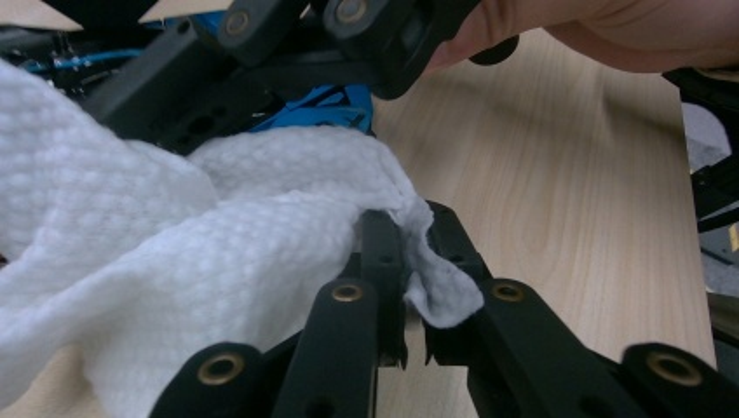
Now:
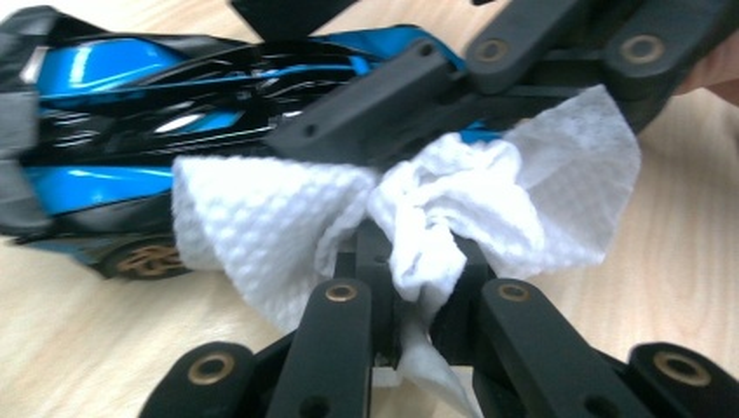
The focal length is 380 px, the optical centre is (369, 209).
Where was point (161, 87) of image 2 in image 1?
out of view
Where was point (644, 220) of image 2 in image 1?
[506, 182]
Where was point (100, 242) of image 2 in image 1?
out of view
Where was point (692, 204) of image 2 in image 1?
[555, 164]
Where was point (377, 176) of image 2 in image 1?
[179, 161]
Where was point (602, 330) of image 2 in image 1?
hidden
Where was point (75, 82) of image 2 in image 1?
out of view
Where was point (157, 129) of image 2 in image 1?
out of view
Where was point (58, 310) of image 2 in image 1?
out of view
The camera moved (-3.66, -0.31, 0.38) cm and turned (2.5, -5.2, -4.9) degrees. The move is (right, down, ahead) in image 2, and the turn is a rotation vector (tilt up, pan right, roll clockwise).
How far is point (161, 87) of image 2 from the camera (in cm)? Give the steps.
In image 1: out of view, so can't triangulate
Depth by eye ≈ 9.2 cm
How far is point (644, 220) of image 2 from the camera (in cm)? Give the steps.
In image 1: (506, 182)
Lens distortion: small
With the camera's turn undone = (506, 182) rotated by (-2.5, 5.2, 4.9) degrees = (547, 212)
Parallax in x = 547 - 644 = -97 px
Pixels from centre = 547 - 369 = 178 px
Depth = (focal length * move right - pixels from centre * move ahead) / parallax = (380 * (-3.66) - 178 * 0.38) / (-97) = (-1390.8 - 67.64) / (-97) = -1458.44 / (-97) = 15.0 cm
